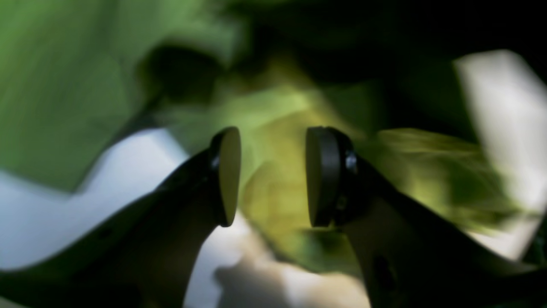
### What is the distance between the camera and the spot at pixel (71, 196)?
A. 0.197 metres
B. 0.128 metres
B

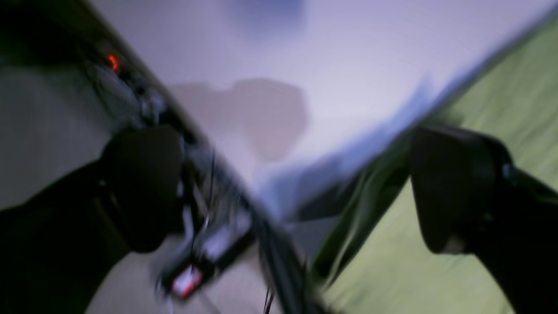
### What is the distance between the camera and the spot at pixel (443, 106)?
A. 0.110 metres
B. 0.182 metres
B

